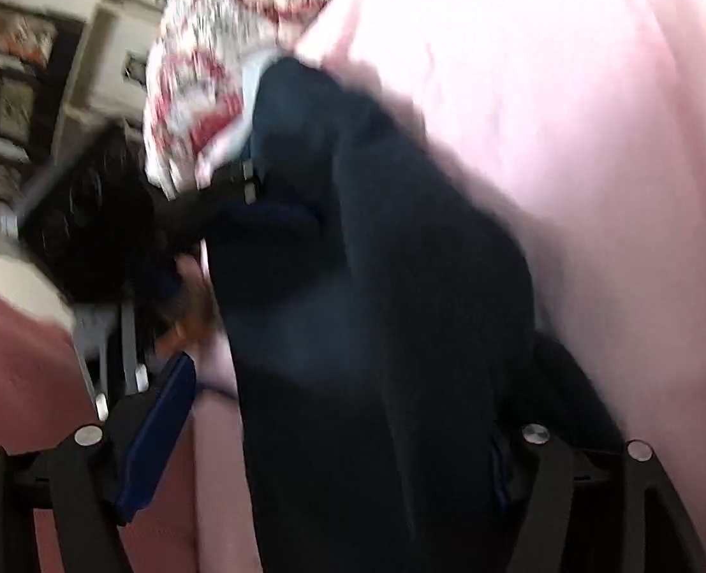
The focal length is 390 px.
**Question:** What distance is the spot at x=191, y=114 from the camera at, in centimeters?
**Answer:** 38.1

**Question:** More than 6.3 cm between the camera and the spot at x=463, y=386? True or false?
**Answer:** True.

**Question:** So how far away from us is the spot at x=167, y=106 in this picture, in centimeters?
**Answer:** 38.0

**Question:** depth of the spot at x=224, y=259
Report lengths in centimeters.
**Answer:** 22.7

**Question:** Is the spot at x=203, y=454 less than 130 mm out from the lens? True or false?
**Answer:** False.

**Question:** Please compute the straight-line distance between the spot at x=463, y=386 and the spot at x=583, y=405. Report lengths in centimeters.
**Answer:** 3.6

